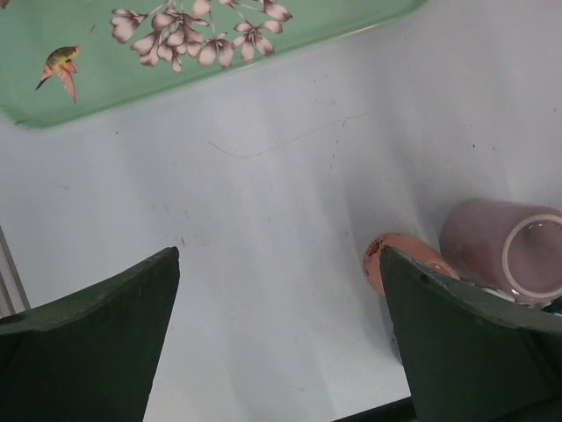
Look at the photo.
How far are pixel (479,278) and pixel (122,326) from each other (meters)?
~0.316 m
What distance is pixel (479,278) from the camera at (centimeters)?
~31.5 cm
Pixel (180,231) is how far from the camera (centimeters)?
~35.4 cm
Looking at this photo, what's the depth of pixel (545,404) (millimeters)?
~61 mm
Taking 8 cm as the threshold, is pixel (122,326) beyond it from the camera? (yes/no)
yes
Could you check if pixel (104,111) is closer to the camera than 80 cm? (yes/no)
yes
